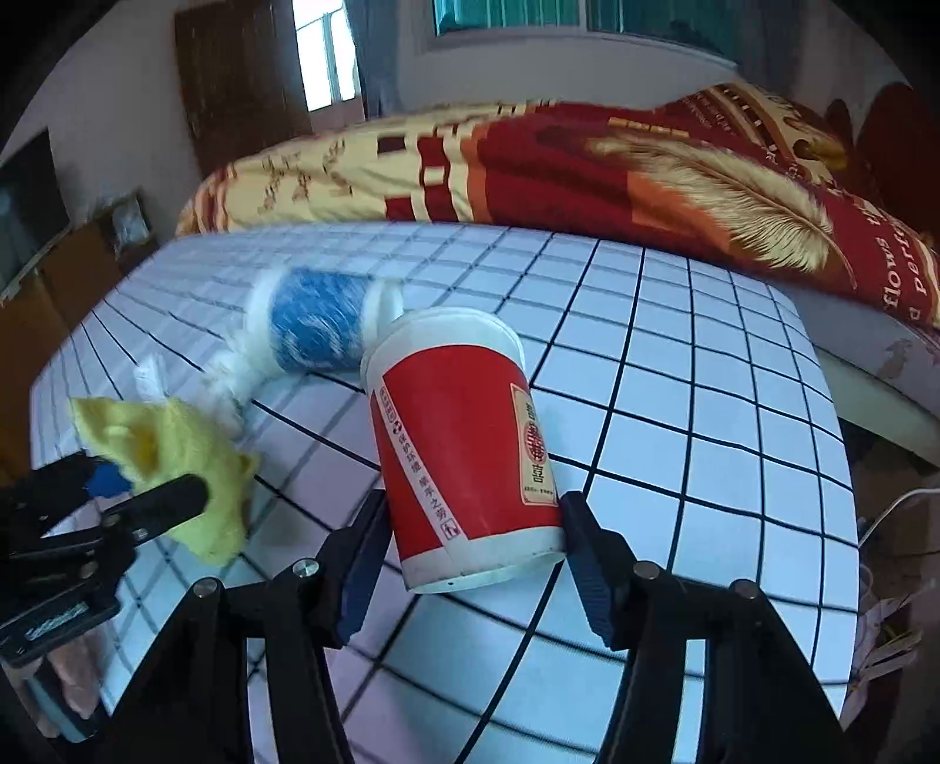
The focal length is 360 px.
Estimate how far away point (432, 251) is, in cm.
31.8
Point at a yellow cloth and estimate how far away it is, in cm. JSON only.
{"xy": [168, 446], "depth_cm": 10.5}
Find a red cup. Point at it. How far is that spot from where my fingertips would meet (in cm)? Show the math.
Where the fingertips would meet: at (476, 504), depth ≈ 12.9 cm
Red cup: at (458, 434), depth ≈ 9.5 cm
Ahead = object depth - fingertip depth = 9.5 - 12.9 = -3.4 cm
Right of the fingertips ≈ -0.5 cm
Down from the fingertips ≈ -2.9 cm
Distance = sqrt(ahead^2 + right^2 + down^2) = sqrt((-3.4)^2 + (-0.5)^2 + (-2.9)^2) = 4.5 cm
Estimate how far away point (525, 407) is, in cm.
11.0
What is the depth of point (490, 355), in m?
0.109
